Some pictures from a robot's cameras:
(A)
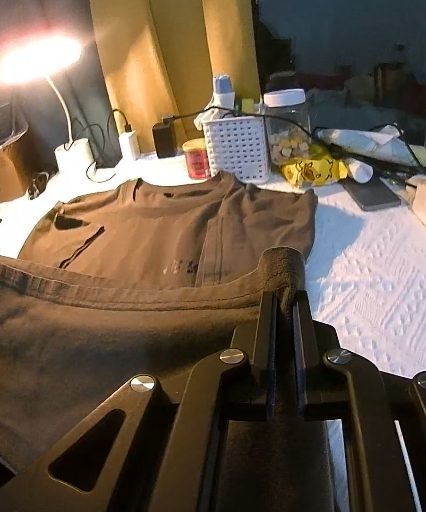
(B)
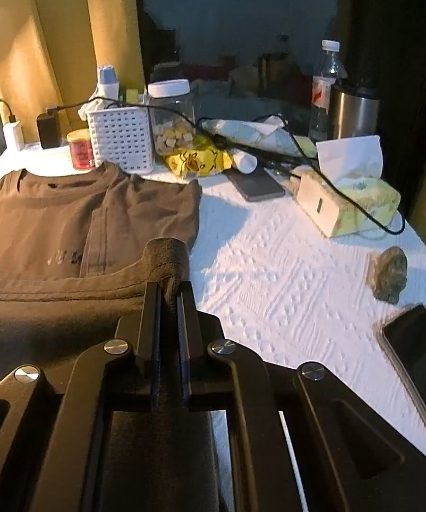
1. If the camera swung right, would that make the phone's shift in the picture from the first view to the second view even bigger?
yes
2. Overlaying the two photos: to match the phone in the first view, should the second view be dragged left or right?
right
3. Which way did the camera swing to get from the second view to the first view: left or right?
left
